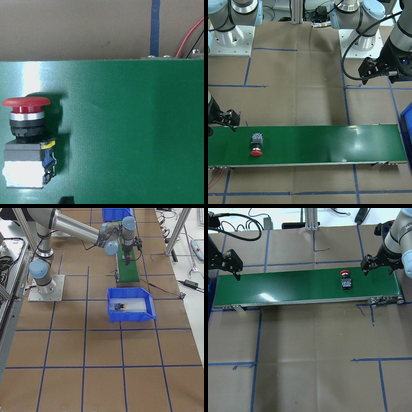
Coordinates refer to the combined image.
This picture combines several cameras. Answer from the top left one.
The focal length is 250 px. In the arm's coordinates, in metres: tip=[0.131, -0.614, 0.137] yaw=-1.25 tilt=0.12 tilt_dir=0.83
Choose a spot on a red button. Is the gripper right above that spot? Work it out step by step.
Red button: at (28, 138)
Going straight down, the gripper lands at: (148, 174)
Offset right in the picture ≈ -0.105 m
Offset up in the picture ≈ 0.037 m
Picture right, in the arm's axes = (cos(yaw), sin(yaw)) = (cos(-1.25), sin(-1.25)) = (0.315, -0.949)
Picture up, in the arm's axes = (-sin(yaw), cos(yaw)) = (0.949, 0.315)
Move = offset right × picture right + offset up × picture up = -0.105 × (0.315, -0.949) + 0.037 × (0.949, 0.315) = (0.002, 0.111) m
Target = tip + move = (0.131, -0.614) + (0.002, 0.111) = (0.133, -0.503) m
Length of the move = √(0.002² + 0.111²) = 0.111 m
Lined up (within 0.02 m)? 0.111 ≥ 0.02, so no
